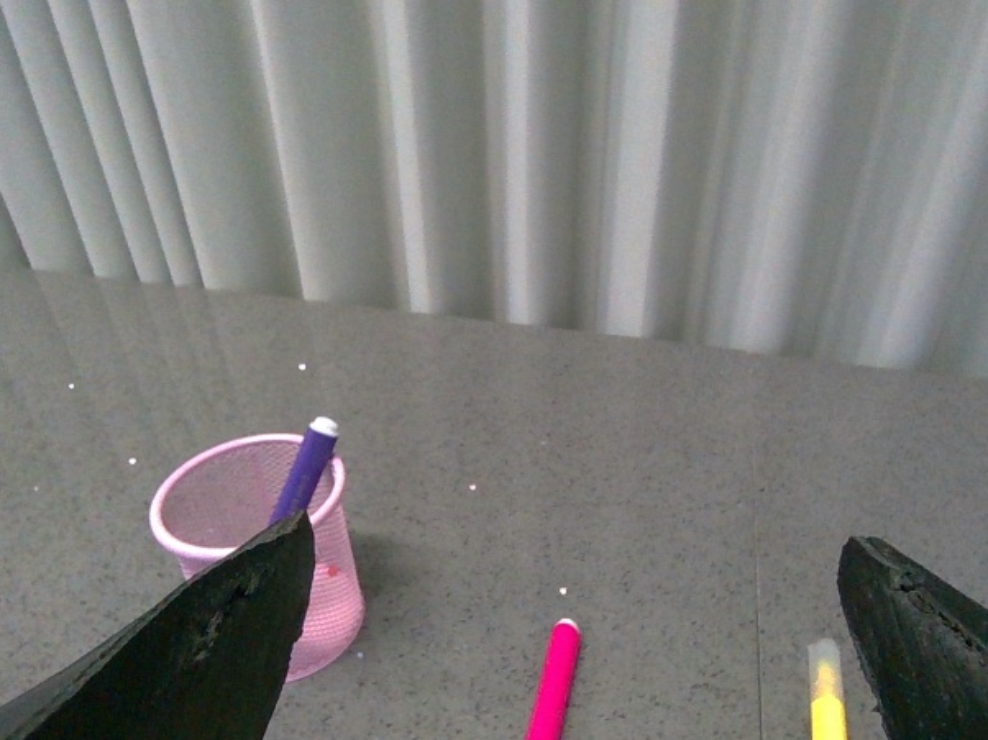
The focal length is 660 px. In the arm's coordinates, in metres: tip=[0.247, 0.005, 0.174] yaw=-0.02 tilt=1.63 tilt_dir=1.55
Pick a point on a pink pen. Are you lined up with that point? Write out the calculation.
Pink pen: pixel (555, 681)
Spot straight below the gripper: below the image
Error right in the image ~ 0.001 m
Error up in the image ~ 0.145 m
Image right, in the arm's axes = (cos(yaw), sin(yaw)) = (cos(-0.02), sin(-0.02)) = (1.000, -0.020)
Image up, in the arm's axes = (-sin(yaw), cos(yaw)) = (0.020, 1.000)
Move = error right * image right + error up * image up = 0.001 * (1.000, -0.020) + 0.145 * (0.020, 1.000) = (0.004, 0.145) m
New position = tip + move = (0.247, 0.005) + (0.004, 0.145) = (0.251, 0.150) m
Distance to move = sqrt(0.004**2 + 0.145**2) = 0.145 m
Lined up (within 0.02 m)? 0.145 >= 0.02, so no
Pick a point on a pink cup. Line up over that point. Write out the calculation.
Pink cup: pixel (214, 504)
Spot straight below the gripper: below the image
Error right in the image ~ -0.174 m
Error up in the image ~ 0.200 m
Image right, in the arm's axes = (cos(yaw), sin(yaw)) = (cos(-0.02), sin(-0.02)) = (1.000, -0.020)
Image up, in the arm's axes = (-sin(yaw), cos(yaw)) = (0.020, 1.000)
Move = error right * image right + error up * image up = -0.174 * (1.000, -0.020) + 0.200 * (0.020, 1.000) = (-0.170, 0.203) m
New position = tip + move = (0.247, 0.005) + (-0.170, 0.203) = (0.077, 0.208) m
Distance to move = sqrt((-0.170)**2 + 0.203**2) = 0.265 m
Lined up before moving (within 0.02 m)? 0.265 >= 0.02, so no
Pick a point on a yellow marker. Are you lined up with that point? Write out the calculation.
Yellow marker: pixel (826, 671)
Spot straight below the gripper: below the image
Error right in the image ~ 0.137 m
Error up in the image ~ 0.151 m
Image right, in the arm's axes = (cos(yaw), sin(yaw)) = (cos(-0.02), sin(-0.02)) = (1.000, -0.020)
Image up, in the arm's axes = (-sin(yaw), cos(yaw)) = (0.020, 1.000)
Move = error right * image right + error up * image up = 0.137 * (1.000, -0.020) + 0.151 * (0.020, 1.000) = (0.140, 0.148) m
New position = tip + move = (0.247, 0.005) + (0.140, 0.148) = (0.387, 0.153) m
Distance to move = sqrt(0.140**2 + 0.148**2) = 0.204 m
Lined up (within 0.02 m)? 0.204 >= 0.02, so no
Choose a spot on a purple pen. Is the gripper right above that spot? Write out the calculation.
Purple pen: pixel (319, 442)
Spot straight below the gripper: below the image
Error right in the image ~ -0.107 m
Error up in the image ~ 0.184 m
Image right, in the arm's axes = (cos(yaw), sin(yaw)) = (cos(-0.02), sin(-0.02)) = (1.000, -0.020)
Image up, in the arm's axes = (-sin(yaw), cos(yaw)) = (0.020, 1.000)
Move = error right * image right + error up * image up = -0.107 * (1.000, -0.020) + 0.184 * (0.020, 1.000) = (-0.103, 0.186) m
New position = tip + move = (0.247, 0.005) + (-0.103, 0.186) = (0.144, 0.191) m
Distance to move = sqrt((-0.103)**2 + 0.186**2) = 0.213 m
Lined up (within 0.02 m)? 0.213 >= 0.02, so no
